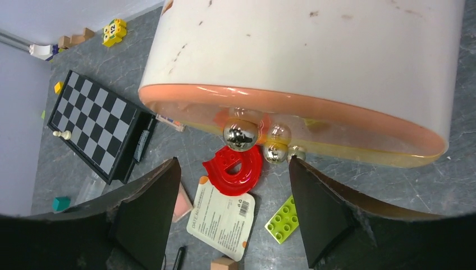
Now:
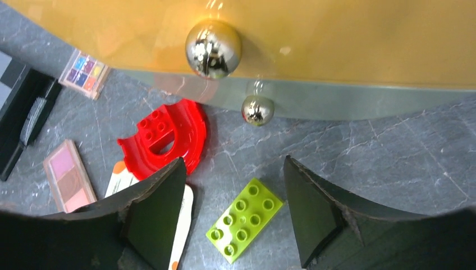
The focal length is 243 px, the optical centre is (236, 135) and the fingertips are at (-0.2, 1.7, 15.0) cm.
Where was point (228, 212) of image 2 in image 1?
[278, 213]
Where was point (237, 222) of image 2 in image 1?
[283, 220]
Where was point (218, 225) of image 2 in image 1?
[271, 221]
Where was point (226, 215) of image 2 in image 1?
[277, 215]
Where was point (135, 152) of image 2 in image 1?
[214, 171]
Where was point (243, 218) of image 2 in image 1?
[287, 217]
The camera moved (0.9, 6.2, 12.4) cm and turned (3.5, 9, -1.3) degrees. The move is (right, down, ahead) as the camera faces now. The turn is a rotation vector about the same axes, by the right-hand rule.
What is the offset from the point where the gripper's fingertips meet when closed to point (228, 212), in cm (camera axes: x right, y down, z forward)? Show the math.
Match in image 1: (278, 213)
Lens distortion: small
Corrected for the turn = (278, 213) rotated by (-3.5, -9, 1.3) degrees = (238, 229)
Parallax in y = 229 − 212 = 17 px
Pixels from centre = 229 − 135 = 94 px
Depth = (focal length × move down − pixels from centre × move ahead) ÷ parallax = (243 × 6.2 − 94 × 12.4) ÷ 17 = (1506.6 − 1165.6) ÷ 17 = 341 ÷ 17 = 20.1 cm
Right of the camera = (x − centre x) × depth ÷ focal length = (228 − 236) × 20.1 ÷ 243 = -0.7 cm
Down from the camera = (y − centre y) × depth ÷ focal length = (212 − 135) × 20.1 ÷ 243 = 6.4 cm
From the fingertips = (right, down, depth) − fingertips = (-0.7, 6.4, 20.1) − (-0.2, 1.7, 15.0) = (-0.5, 4.7, 5.1) cm
Between the fingers? no
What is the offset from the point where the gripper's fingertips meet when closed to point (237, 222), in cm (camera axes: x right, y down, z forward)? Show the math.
Match in image 1: (283, 220)
Lens distortion: small
Corrected for the turn = (283, 220) rotated by (-3.5, -9, 1.3) degrees = (243, 236)
Parallax in y = 236 − 222 = 14 px
Pixels from centre = 236 − 135 = 101 px
Depth = (focal length × move down − pixels from centre × move ahead) ÷ parallax = (243 × 6.2 − 101 × 12.4) ÷ 14 = (1506.6 − 1252.4) ÷ 14 = 254.2 ÷ 14 = 18.2 cm
Right of the camera = (x − centre x) × depth ÷ focal length = (237 − 236) × 18.2 ÷ 243 = 0.1 cm
Down from the camera = (y − centre y) × depth ÷ focal length = (222 − 135) × 18.2 ÷ 243 = 6.5 cm
From the fingertips = (right, down, depth) − fingertips = (0.1, 6.5, 18.2) − (-0.2, 1.7, 15.0) = (0.3, 4.8, 3.2) cm
Between the fingers? no
